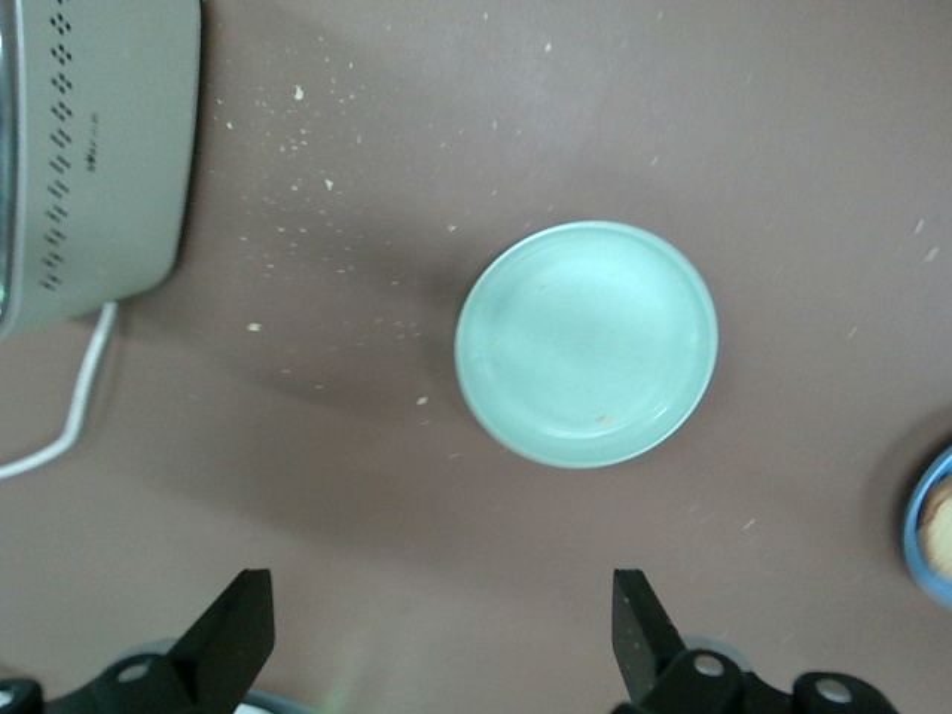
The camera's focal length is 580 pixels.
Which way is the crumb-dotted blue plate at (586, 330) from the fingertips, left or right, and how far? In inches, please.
right by 3.7 inches

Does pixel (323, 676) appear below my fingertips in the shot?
yes

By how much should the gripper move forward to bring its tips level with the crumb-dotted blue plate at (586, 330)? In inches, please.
12.0 inches

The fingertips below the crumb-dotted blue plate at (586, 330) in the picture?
yes

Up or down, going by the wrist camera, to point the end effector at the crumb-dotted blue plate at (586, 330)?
up

